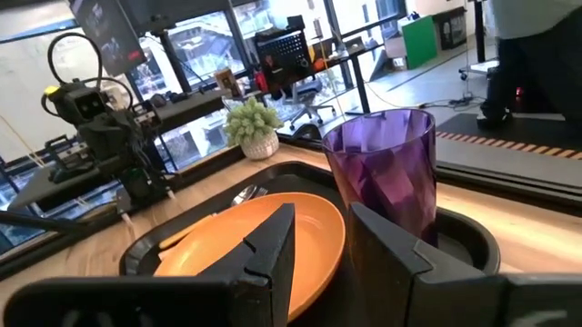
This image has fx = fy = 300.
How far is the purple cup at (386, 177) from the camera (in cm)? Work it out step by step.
Physical span ≈ 7.6 cm
Edge pixels: (334, 178), (434, 177)
Span in the image = √((434 - 334)² + (178 - 177)²) = 100 px
Depth = focal length × physical span / span in the image = 300 × 7.6 / 100 = 22.8 cm
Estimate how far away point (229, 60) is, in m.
3.63
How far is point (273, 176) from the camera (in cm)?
61.8
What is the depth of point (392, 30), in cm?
480.5
